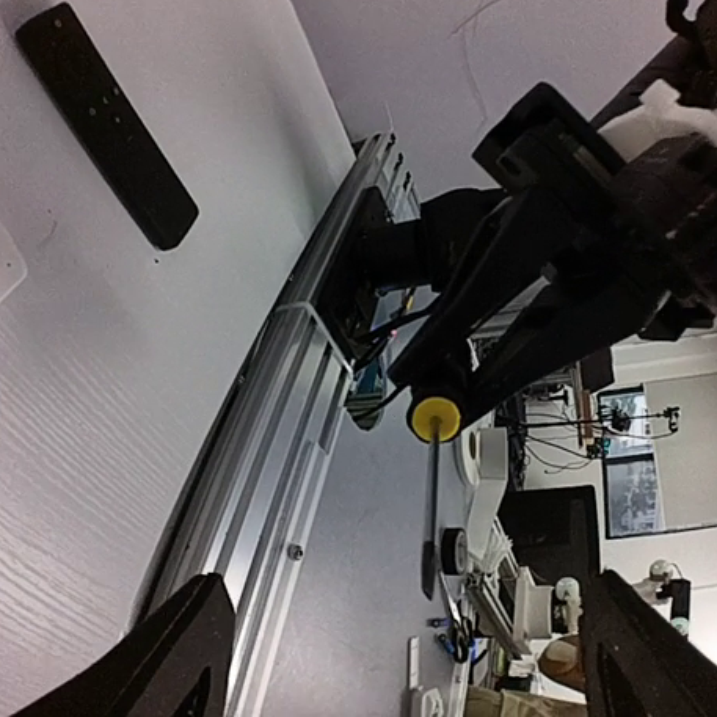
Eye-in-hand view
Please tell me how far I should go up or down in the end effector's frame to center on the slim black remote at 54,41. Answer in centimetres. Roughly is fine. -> 13 cm up
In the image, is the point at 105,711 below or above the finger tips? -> below
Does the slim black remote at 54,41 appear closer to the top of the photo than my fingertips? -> yes
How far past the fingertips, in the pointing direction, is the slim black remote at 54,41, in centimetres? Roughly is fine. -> 17 cm
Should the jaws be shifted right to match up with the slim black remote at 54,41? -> no
